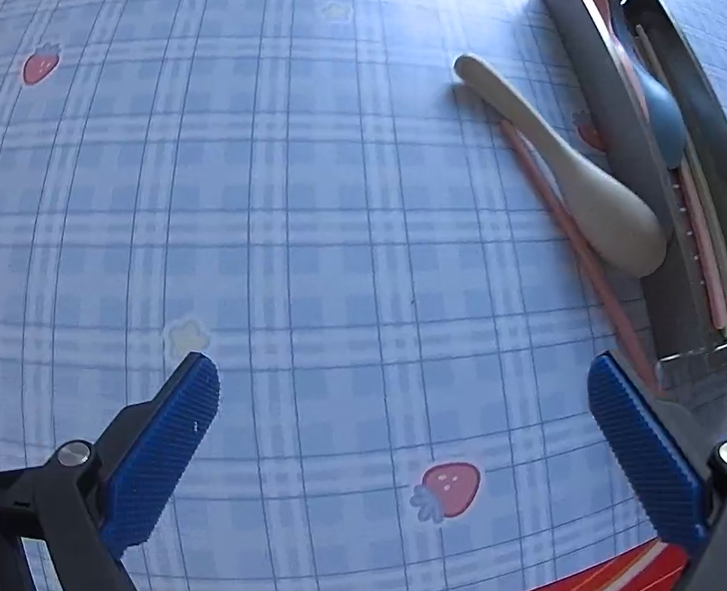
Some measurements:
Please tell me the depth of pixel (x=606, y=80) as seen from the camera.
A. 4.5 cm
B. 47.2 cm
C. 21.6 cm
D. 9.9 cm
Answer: C
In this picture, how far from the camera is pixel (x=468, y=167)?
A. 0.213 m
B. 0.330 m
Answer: A
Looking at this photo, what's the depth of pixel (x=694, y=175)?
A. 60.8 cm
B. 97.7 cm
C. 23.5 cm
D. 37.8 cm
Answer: C
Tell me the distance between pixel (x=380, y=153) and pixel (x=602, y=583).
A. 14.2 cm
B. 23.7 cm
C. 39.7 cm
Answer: B
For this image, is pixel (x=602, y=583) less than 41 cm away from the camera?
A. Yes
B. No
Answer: A
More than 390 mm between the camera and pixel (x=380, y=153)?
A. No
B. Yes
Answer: A
